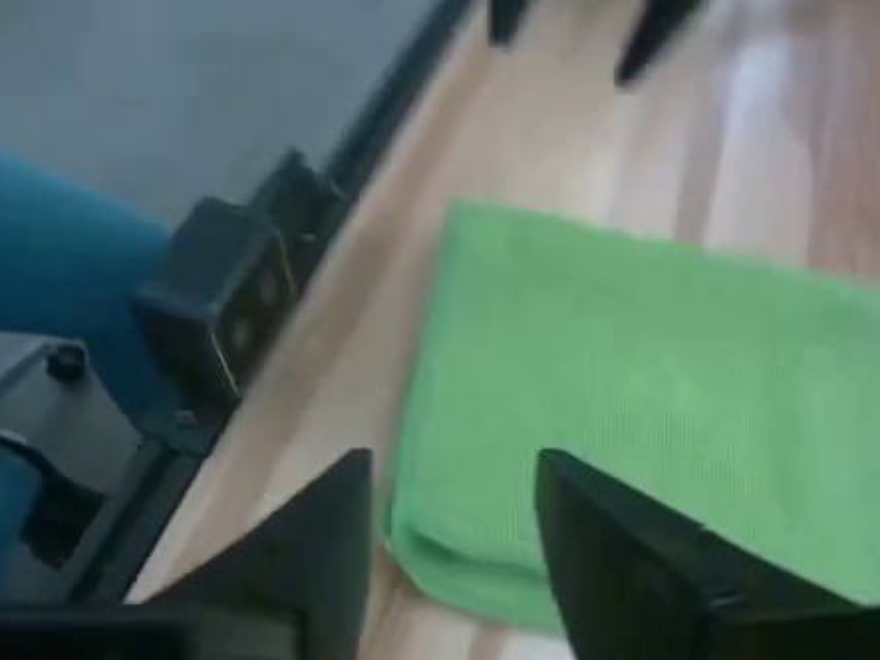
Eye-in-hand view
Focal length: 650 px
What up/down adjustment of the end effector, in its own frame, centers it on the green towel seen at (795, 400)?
down 4.3 centimetres

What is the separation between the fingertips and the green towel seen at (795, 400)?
about 19.4 centimetres

